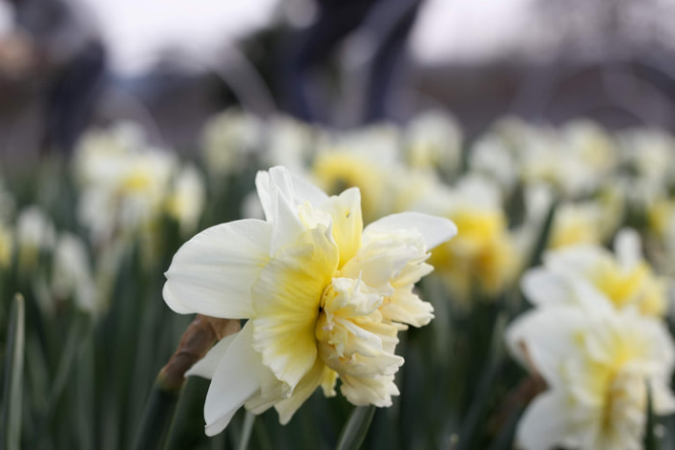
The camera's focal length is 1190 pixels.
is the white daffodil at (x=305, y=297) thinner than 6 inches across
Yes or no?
Yes.
